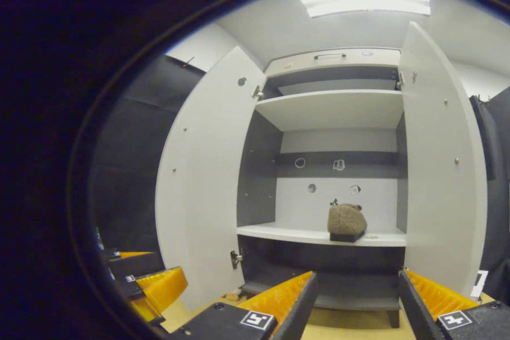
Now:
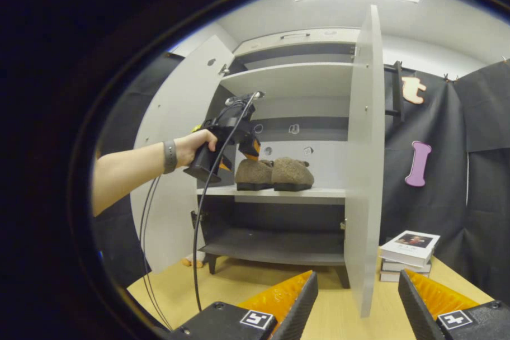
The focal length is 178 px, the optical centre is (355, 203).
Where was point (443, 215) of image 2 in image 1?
[488, 248]
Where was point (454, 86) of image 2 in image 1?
[488, 108]
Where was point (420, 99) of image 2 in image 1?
hidden
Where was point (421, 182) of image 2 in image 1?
hidden
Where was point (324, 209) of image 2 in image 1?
[374, 250]
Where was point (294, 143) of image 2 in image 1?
[339, 181]
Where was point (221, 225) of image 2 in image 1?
[260, 263]
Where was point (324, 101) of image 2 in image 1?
[369, 134]
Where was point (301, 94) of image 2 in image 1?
[344, 125]
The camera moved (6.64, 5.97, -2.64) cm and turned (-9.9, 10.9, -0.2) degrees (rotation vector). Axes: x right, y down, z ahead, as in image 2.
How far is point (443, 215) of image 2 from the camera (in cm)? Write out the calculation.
Match in image 1: (488, 248)
Lens distortion: too large to triangulate
Depth by eye ≈ 101.5 cm
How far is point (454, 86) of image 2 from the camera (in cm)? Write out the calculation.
Match in image 1: (488, 108)
Lens distortion: too large to triangulate
Depth by eye ≈ 88.5 cm
